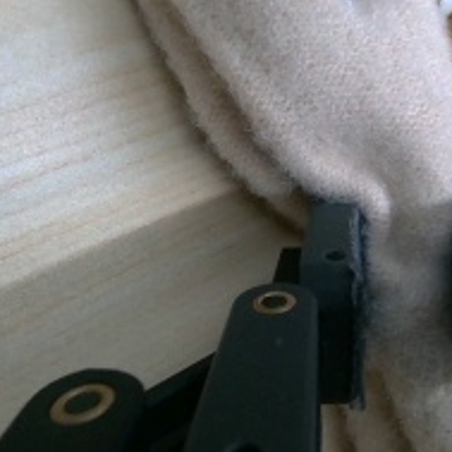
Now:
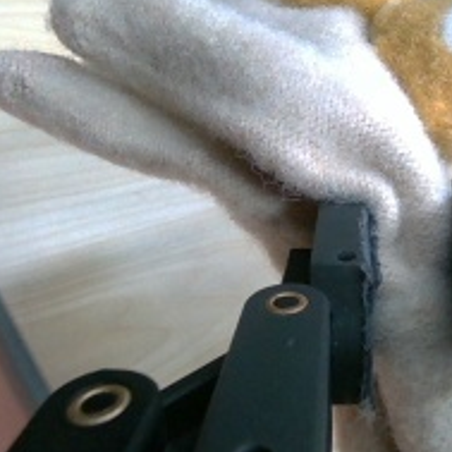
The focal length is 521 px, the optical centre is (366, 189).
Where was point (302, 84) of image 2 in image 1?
moved
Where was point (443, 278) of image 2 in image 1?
moved
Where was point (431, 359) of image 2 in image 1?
moved
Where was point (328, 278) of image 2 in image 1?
on the gripper
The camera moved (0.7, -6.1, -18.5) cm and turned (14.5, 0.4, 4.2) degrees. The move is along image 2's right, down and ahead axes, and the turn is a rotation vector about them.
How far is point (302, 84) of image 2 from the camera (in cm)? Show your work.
In image 1: it moved, so can't triangulate
Depth by eye ≈ 8.8 cm
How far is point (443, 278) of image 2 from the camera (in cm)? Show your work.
In image 1: it moved, so can't triangulate
Depth by eye ≈ 9.4 cm
